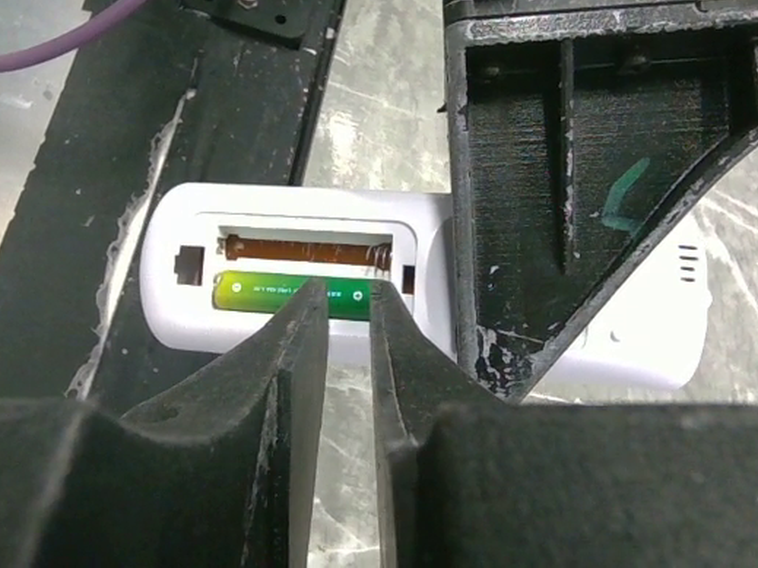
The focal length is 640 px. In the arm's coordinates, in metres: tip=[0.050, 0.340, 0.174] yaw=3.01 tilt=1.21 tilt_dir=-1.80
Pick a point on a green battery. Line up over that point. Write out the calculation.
Green battery: pixel (247, 291)
Going straight down, the gripper lands at: (340, 298)
Offset right in the picture ≈ -0.021 m
Offset up in the picture ≈ 0.002 m
Picture right, in the arm's axes = (cos(yaw), sin(yaw)) = (cos(3.01), sin(3.01)) = (-0.991, 0.131)
Picture up, in the arm's axes = (-sin(yaw), cos(yaw)) = (-0.131, -0.991)
Move = offset right * picture right + offset up * picture up = -0.021 * (-0.991, 0.131) + 0.002 * (-0.131, -0.991) = (0.021, -0.005) m
Goal = tip + move = (0.050, 0.340) + (0.021, -0.005) = (0.071, 0.335) m
Distance to move = sqrt(0.021^2 + (-0.005)^2) = 0.022 m
Already lined up (within 0.02 m)? 0.022 >= 0.02, so no
